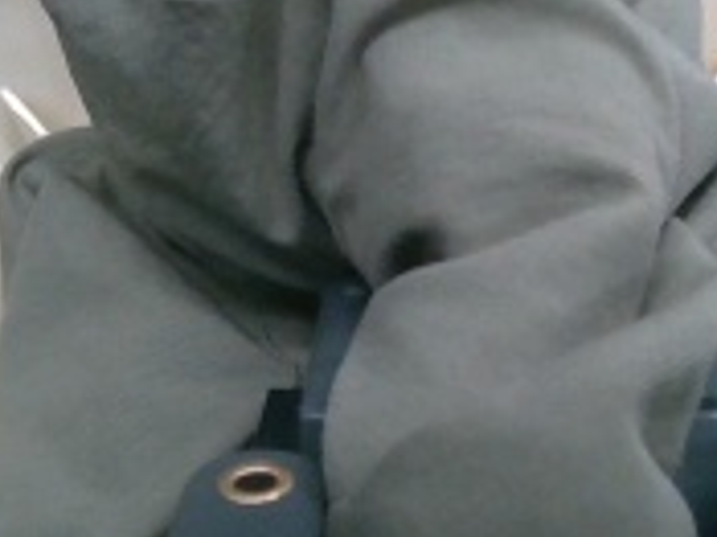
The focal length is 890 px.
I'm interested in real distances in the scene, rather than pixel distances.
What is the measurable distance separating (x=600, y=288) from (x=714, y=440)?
1.7 centimetres

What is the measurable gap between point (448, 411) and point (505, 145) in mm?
28

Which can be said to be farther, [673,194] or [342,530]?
[673,194]

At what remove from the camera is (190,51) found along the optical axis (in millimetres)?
101

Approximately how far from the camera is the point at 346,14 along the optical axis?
0.09 meters

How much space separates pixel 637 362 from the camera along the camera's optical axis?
0.247 ft

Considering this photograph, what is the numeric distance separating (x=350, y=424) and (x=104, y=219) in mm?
57

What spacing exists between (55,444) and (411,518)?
0.05 meters

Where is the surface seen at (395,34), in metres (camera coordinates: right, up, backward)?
(0.004, 0.024, -0.094)

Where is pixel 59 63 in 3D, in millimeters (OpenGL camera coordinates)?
(-63, 43, -193)

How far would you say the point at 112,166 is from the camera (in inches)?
4.59

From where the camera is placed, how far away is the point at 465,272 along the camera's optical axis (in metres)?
0.08

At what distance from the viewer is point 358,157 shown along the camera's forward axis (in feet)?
0.31

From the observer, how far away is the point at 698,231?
102 mm

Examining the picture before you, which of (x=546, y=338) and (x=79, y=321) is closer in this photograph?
(x=546, y=338)

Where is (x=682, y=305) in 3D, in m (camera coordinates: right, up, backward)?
(0.030, -0.003, -0.082)

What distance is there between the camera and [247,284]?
11.7 cm

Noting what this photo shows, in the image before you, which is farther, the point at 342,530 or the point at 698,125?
the point at 698,125

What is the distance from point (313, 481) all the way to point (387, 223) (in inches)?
1.07

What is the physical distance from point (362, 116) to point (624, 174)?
28 mm

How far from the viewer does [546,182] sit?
0.279 ft
